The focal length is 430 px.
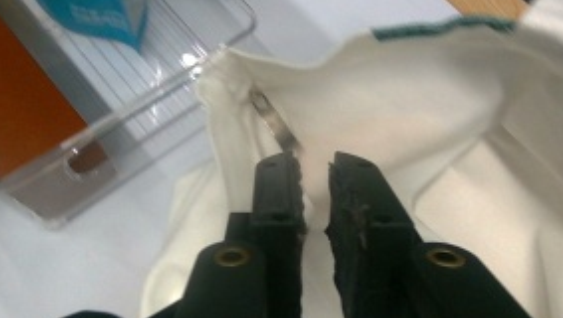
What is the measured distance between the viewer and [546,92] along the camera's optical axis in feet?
0.536

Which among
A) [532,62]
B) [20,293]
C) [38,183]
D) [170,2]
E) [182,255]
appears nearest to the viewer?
[532,62]

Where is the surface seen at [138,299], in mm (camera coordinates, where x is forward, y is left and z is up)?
(237, 80, -78)

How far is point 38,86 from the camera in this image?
215 mm

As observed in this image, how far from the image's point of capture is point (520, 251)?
24.0 centimetres

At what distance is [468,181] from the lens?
25.1cm

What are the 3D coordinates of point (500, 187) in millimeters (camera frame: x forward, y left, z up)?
(244, -122, -16)

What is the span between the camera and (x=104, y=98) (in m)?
0.284

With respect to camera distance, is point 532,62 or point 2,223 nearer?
point 532,62

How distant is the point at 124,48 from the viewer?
300 millimetres

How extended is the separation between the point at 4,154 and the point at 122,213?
0.075m

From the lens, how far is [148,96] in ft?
0.673

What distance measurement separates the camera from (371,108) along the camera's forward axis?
20.0 centimetres

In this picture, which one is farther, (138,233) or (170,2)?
(170,2)

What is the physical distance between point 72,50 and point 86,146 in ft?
0.413

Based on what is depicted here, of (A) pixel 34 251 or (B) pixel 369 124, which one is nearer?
(B) pixel 369 124

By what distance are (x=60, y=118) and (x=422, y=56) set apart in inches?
6.68

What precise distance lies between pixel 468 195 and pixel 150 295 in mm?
182

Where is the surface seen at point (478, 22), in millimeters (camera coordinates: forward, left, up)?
(135, -60, 42)

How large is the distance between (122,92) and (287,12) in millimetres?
136

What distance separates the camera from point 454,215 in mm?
251

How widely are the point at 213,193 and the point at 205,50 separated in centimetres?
15.2

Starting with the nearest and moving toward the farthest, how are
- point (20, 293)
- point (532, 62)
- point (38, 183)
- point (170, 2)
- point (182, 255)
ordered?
point (532, 62) → point (182, 255) → point (38, 183) → point (20, 293) → point (170, 2)
